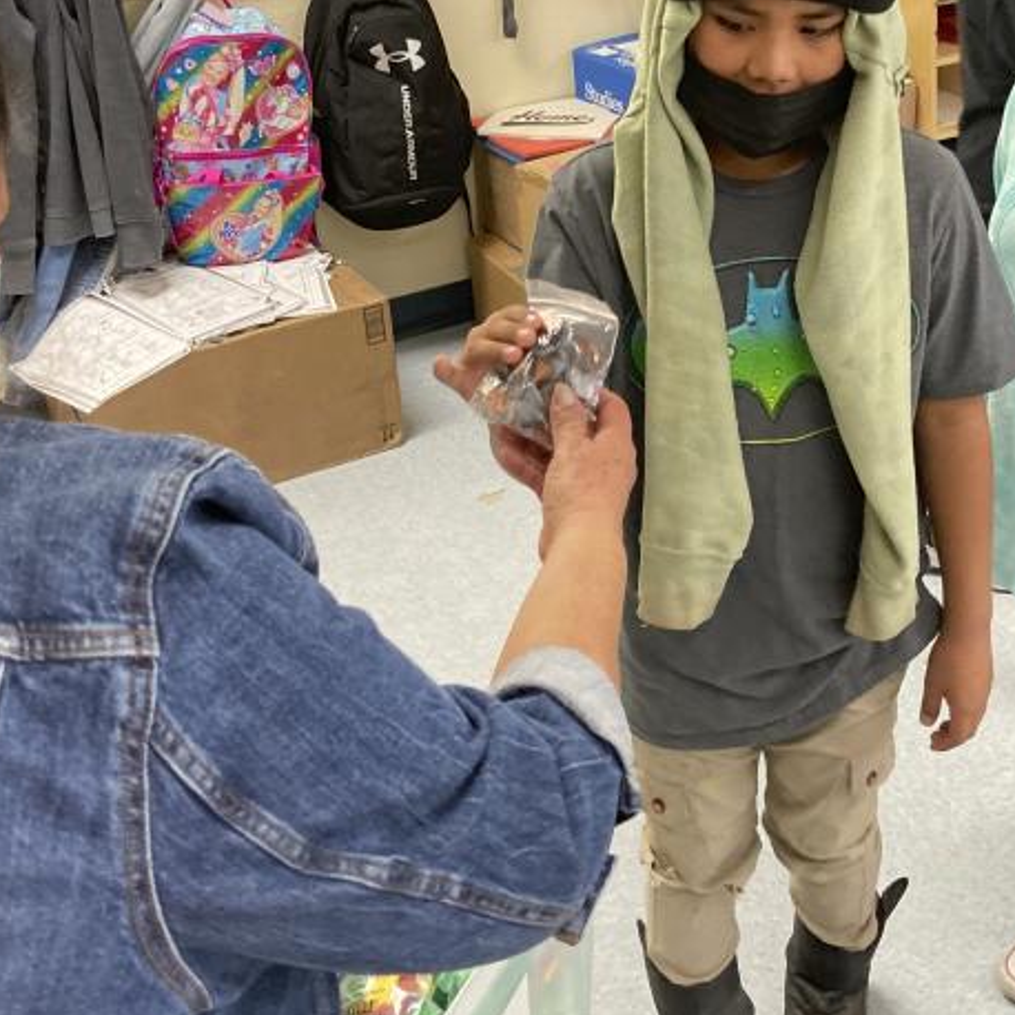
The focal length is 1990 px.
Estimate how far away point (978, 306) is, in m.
1.479
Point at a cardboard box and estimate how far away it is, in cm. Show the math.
Location: (278, 388)
Endpoints: (52, 415), (397, 366)
Span in the image = sqrt((397 - 52)^2 + (415 - 366)^2) = 348 px
Actual span ≈ 45.2 cm
Distance = focal length * actual span / span in the image = 1990 * 45.2 / 348 = 258.5 cm
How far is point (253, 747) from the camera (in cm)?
107.8
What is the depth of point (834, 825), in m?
1.594
